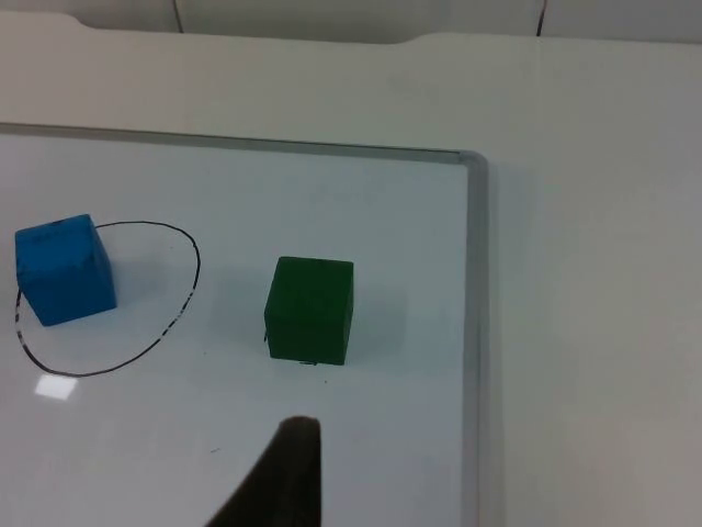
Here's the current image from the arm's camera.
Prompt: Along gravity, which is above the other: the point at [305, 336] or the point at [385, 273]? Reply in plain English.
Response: It's the point at [305, 336].

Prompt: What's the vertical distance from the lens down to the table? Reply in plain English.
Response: It's 14.0 inches up.

